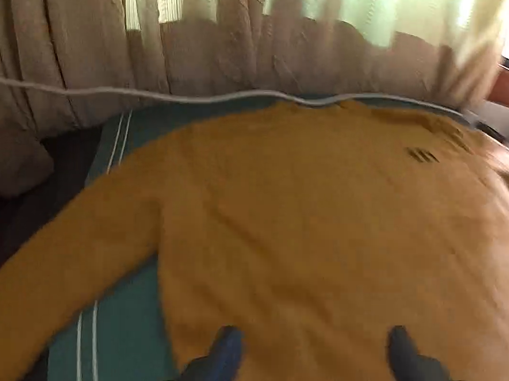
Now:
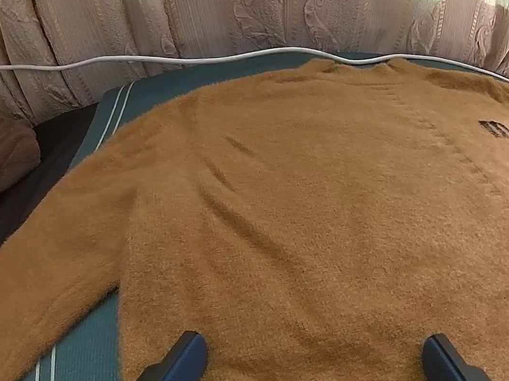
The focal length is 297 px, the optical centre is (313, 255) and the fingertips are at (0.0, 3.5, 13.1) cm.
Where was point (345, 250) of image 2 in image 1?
[319, 254]
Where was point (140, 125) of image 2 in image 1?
[148, 150]
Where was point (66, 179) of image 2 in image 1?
[87, 190]
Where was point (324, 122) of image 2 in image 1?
[293, 153]
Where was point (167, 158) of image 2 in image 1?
[176, 179]
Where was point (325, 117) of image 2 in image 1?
[293, 149]
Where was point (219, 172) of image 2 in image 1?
[216, 191]
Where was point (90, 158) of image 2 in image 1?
[107, 174]
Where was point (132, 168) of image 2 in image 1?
[147, 185]
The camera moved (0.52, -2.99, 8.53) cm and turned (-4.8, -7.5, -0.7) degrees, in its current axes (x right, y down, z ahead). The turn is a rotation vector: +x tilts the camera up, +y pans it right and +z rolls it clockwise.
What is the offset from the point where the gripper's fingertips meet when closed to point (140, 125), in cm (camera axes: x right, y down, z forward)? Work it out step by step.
Same point in image 1: (148, 150)
Lens distortion: noticeable, but triangulation still works here
With the camera's turn undone = (148, 150) rotated by (4.8, 7.5, 0.7) degrees = (193, 127)
Disparity in x = 193 - 140 = 53 px
Pixels from centre = 193 - 313 = -120 px
Depth = (focal length * move right - pixels from centre * move ahead) / disparity = (297 * 0.52 - (-120) * 8.53) / 53 = (154.44 - (-1023.6)) / 53 = 1178.04 / 53 = 22.2 cm
Right of the camera ~ -16.1 cm
Down from the camera ~ -12.1 cm
From the fingertips = (right, down, depth) - fingertips = (-16.1, -12.1, 22.2) - (0.0, 3.5, 13.1) = (-16.1, -15.6, 9.1) cm
Between the fingers? no
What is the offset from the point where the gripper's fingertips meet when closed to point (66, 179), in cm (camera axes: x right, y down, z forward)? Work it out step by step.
Same point in image 1: (87, 190)
Lens distortion: too large to triangulate
Depth by eye ~ 17.8 cm
Right of the camera ~ -20.7 cm
Down from the camera ~ -6.3 cm
From the fingertips = (right, down, depth) - fingertips = (-20.7, -6.3, 17.8) - (0.0, 3.5, 13.1) = (-20.7, -9.8, 4.7) cm
Between the fingers? no
